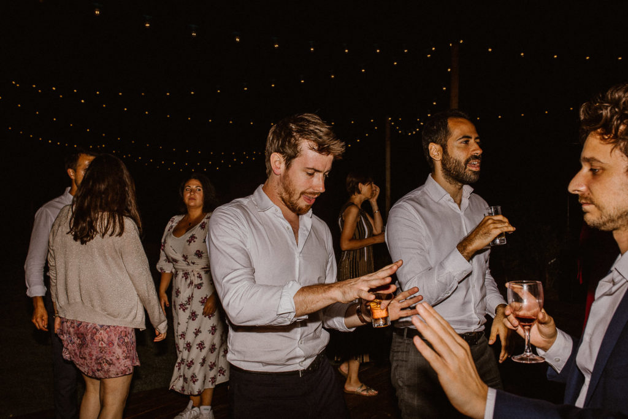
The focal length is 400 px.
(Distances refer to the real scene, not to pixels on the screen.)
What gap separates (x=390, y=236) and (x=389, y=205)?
7.43 meters

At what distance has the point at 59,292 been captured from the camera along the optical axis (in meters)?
2.48

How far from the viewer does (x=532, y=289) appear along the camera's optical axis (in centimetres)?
152

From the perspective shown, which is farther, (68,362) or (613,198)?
(68,362)

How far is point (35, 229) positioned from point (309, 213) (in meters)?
2.50

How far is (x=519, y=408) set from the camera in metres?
0.94

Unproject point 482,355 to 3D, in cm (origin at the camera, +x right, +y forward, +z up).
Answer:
(91, 215, -79)

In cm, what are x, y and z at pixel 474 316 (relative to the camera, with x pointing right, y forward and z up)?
(87, 215, -58)

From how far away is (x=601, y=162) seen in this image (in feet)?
4.28

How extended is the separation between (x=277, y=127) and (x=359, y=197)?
102 inches

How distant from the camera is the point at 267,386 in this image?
5.69 feet

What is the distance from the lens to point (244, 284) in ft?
4.98

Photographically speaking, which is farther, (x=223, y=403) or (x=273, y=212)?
(x=223, y=403)

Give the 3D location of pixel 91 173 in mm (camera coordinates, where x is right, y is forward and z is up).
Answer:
(-1384, 2479, 225)

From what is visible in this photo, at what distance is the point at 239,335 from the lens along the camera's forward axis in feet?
5.89

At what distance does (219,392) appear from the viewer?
13.0 feet

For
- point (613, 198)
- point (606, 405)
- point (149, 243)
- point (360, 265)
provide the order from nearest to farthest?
1. point (606, 405)
2. point (613, 198)
3. point (360, 265)
4. point (149, 243)

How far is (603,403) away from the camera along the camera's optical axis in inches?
39.8

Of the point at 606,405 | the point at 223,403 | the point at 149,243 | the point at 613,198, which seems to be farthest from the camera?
the point at 149,243

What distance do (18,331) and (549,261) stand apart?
29.3 feet

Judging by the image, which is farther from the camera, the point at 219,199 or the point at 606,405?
the point at 219,199

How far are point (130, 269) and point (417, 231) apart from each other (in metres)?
1.77

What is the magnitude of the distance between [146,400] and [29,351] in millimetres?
2525
